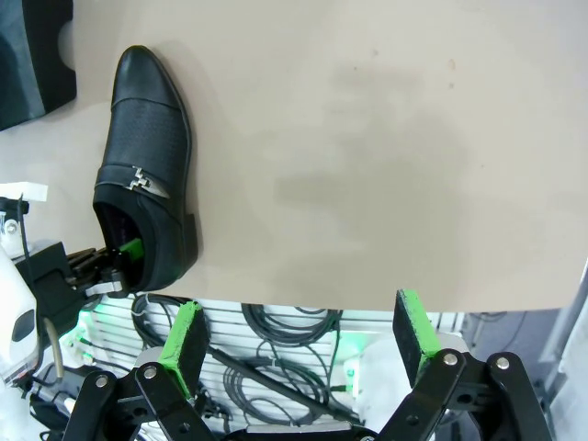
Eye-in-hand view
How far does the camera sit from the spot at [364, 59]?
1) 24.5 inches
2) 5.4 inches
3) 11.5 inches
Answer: 3
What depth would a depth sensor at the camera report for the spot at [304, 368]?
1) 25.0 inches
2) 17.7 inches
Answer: 1
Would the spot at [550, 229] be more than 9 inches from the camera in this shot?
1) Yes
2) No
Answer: 1
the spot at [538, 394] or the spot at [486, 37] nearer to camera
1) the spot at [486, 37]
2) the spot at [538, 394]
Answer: 1
